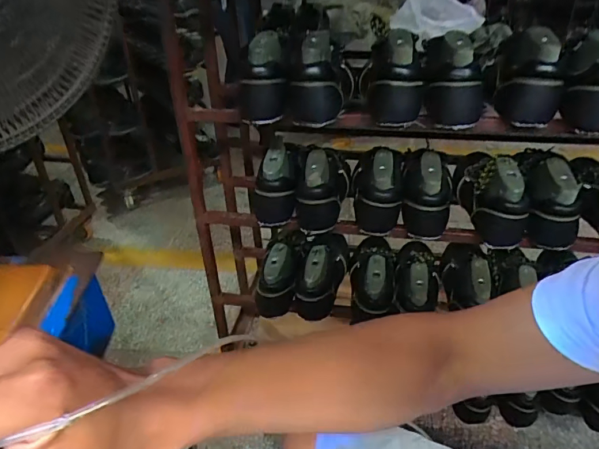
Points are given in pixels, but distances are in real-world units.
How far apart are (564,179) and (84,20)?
0.72 meters

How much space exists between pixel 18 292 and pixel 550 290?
1.231 ft

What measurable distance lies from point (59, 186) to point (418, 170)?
1.38m

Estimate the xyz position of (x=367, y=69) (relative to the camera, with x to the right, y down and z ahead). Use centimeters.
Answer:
(11.0, -24.9, 69.8)

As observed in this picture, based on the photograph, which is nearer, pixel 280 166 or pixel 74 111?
pixel 280 166

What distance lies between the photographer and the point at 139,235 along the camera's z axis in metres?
1.77

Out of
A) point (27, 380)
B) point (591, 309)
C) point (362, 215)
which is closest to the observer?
point (27, 380)

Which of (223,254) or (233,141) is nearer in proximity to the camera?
(233,141)

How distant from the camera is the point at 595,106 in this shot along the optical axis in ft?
1.84

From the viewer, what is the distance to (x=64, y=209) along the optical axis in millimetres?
1637

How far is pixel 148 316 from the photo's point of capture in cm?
140.2

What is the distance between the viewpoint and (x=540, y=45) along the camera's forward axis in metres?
0.57

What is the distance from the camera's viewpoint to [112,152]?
1655mm

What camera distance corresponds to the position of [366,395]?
309 mm

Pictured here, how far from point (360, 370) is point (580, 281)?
0.15 m

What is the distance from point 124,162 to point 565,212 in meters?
1.53

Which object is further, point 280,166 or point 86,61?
point 280,166

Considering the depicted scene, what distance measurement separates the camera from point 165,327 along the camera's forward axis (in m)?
1.36

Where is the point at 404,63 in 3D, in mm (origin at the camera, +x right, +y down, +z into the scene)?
(142, -219, 589)

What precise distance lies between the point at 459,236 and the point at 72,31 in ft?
2.16

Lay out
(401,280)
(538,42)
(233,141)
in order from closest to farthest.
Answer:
(538,42)
(401,280)
(233,141)

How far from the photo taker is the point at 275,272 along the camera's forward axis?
86.0 cm

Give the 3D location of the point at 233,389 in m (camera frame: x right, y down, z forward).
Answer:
(-0.041, 0.104, 0.272)
